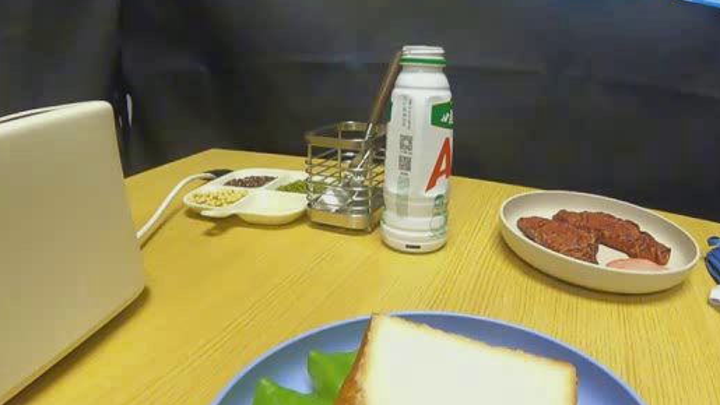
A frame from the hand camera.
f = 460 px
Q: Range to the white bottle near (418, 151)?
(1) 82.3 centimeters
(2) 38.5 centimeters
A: 2
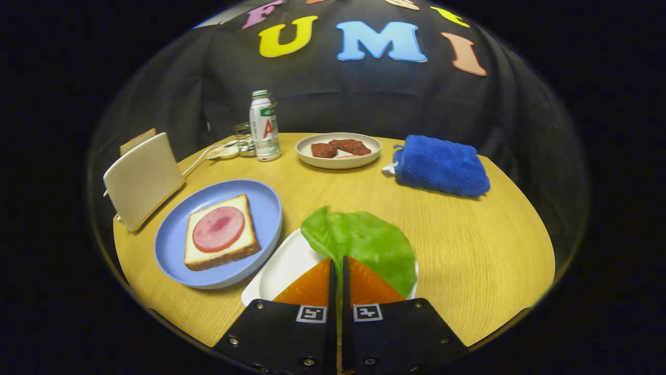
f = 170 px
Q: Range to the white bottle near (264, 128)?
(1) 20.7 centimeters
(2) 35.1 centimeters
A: 2
